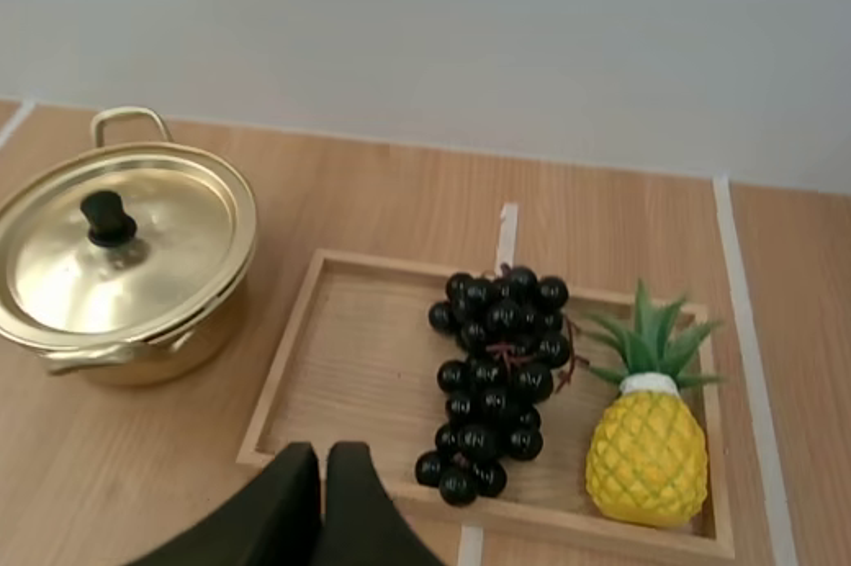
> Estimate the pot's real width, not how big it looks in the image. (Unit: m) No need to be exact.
0.17 meters.
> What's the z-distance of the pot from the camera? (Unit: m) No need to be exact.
0.37 meters.
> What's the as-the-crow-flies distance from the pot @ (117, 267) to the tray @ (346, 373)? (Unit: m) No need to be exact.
0.15 meters.
